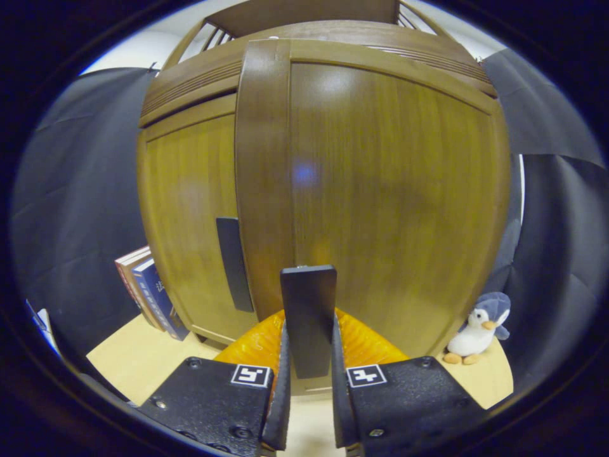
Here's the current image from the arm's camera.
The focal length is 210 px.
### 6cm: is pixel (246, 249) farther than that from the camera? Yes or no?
yes

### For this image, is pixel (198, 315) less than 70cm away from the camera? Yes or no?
yes

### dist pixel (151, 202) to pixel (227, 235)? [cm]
Around 20.5cm, point to point.

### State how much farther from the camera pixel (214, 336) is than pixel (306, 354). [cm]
25.1cm.

